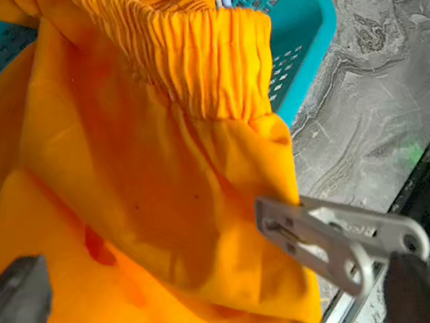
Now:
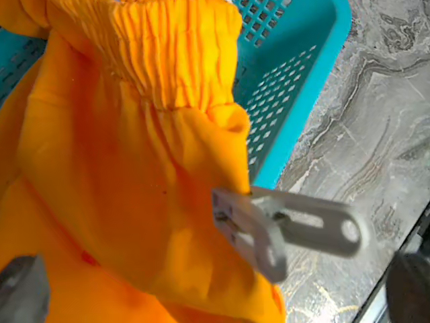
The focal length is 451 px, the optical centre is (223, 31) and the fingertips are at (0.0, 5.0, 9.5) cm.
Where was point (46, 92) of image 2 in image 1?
[46, 84]
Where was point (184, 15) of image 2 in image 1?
[227, 27]
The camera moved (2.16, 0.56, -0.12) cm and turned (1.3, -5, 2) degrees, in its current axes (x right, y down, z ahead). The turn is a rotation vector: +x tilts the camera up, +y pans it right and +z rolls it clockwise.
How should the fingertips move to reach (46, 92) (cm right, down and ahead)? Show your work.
In image 1: (46, 84)
Lens distortion: small
With the camera's turn undone = (46, 84) rotated by (-1.3, 5, -2) degrees = (92, 98)
Parallax in x = 92 - 46 = 46 px
Pixels from centre = 92 - 223 = -131 px
Depth = (focal length · move right - pixels from centre · move ahead) / parallax = (451 · 2.16 - (-131) · (-0.12)) / 46 = (974.16 - 15.72) / 46 = 958.44 / 46 = 20.8 cm
Right of the camera ≈ -8.1 cm
Down from the camera ≈ 2.6 cm
Offset = (right, down, depth) - fingertips = (-8.1, 2.6, 20.8) - (0.0, 5.0, 9.5) = (-8.1, -2.4, 11.3) cm
Between the fingers? no
